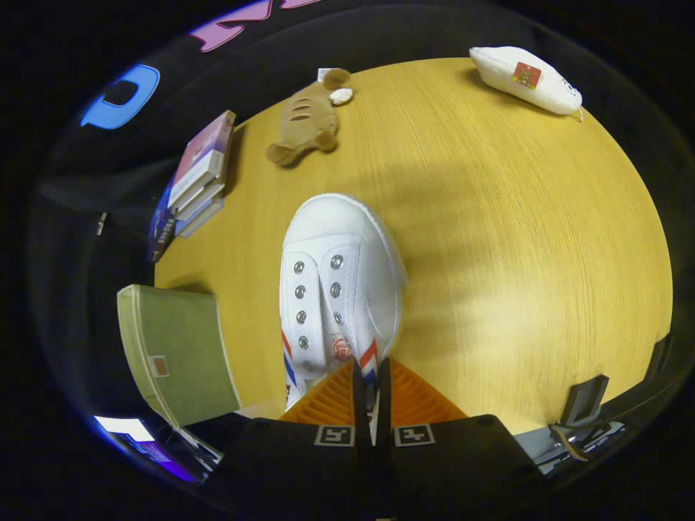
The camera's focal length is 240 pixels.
Tell me how far into the scene the wooden table at (x=520, y=239) sits, measured from the camera. Measure in mm. -> Approximately 192 mm.
How do the surface at (x=309, y=427) and the surface at (x=506, y=178) compare, which is closer to the camera? -> The surface at (x=309, y=427) is nearer.
From the camera's point of view, is the surface at (x=426, y=215) more than 600 mm away? True or false? -> false
how far apart the surface at (x=426, y=215) and the wooden table at (x=520, y=239)
Measure in mm. -> About 107 mm apart.
What is the true 3D distance from the surface at (x=519, y=259) to the surface at (x=495, y=199)? Measure in mm. -> Around 79 mm, point to point.
